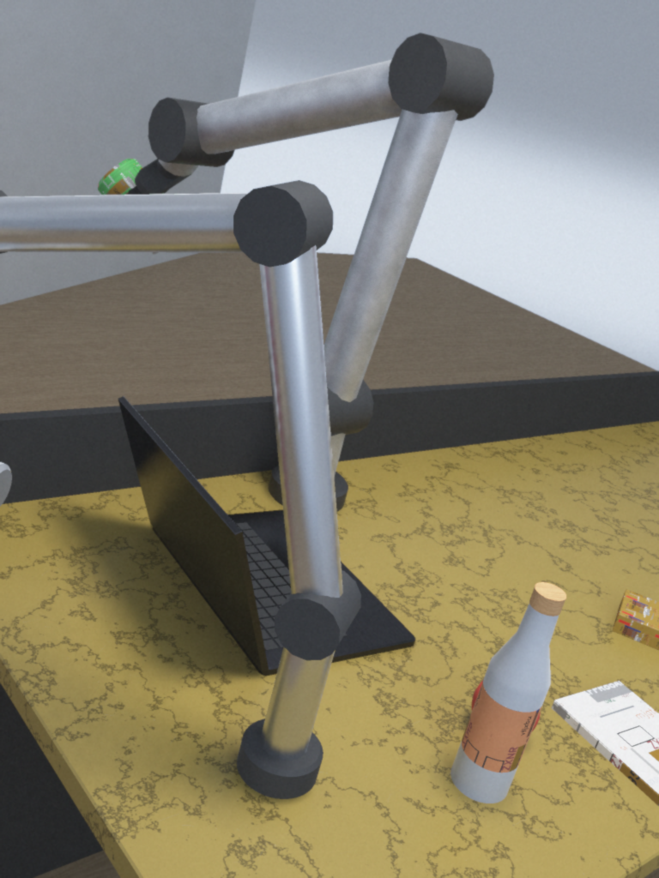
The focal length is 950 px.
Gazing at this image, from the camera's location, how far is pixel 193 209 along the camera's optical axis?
744mm

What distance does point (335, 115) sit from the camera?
1.260 m

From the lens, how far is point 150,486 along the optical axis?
1184mm

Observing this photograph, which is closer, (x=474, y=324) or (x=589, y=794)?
(x=589, y=794)

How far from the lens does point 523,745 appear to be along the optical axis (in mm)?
925

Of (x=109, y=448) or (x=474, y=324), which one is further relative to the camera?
(x=474, y=324)

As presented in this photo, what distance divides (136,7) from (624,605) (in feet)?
12.959

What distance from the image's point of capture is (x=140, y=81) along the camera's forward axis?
15.013 feet

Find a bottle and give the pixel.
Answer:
(509, 702)

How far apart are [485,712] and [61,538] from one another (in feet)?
1.905

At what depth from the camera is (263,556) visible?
1.253m

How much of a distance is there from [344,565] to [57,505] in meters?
0.392

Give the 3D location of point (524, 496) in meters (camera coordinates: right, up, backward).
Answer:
(0.340, -0.099, -1.663)

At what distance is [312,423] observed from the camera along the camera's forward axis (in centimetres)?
77.3

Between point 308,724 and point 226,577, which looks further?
point 226,577

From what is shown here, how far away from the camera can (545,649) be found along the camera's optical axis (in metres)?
0.892

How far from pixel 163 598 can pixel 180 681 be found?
15.1cm

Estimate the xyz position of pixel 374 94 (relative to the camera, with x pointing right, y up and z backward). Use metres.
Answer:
(0.057, 0.438, -1.215)
